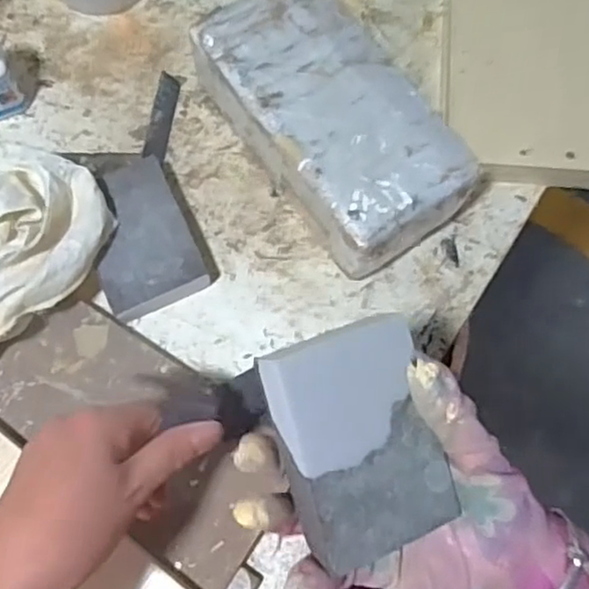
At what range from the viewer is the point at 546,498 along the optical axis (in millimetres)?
1479

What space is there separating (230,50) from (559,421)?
4.046 ft

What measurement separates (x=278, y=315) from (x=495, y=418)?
1176 millimetres

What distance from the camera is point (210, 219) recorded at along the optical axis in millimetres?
493

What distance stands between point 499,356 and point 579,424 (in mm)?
213

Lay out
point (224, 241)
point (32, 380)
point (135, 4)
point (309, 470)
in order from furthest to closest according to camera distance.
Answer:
point (135, 4) > point (224, 241) > point (32, 380) > point (309, 470)

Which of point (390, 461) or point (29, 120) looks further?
point (29, 120)

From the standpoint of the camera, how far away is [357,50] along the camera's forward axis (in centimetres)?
45.8

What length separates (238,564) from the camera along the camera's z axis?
0.412 meters

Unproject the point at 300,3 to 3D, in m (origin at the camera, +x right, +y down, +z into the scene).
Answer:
(0.004, -0.204, 0.475)

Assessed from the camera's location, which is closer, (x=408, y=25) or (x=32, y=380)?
(x=32, y=380)

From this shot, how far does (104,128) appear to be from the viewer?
51.7 cm

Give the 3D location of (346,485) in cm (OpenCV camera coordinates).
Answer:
(2.2, 8.3, 29.3)

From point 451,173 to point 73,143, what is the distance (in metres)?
0.283

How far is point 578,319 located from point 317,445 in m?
1.287

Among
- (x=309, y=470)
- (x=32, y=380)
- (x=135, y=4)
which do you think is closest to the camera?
(x=309, y=470)

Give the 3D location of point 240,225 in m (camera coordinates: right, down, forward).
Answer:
(-0.040, -0.051, 0.494)

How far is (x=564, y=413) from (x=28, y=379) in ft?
4.116

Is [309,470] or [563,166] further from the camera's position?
[563,166]

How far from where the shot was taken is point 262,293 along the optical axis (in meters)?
0.477

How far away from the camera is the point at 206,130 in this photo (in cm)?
51.7

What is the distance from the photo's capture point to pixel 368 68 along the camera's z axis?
1.497 ft

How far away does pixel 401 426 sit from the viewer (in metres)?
0.307
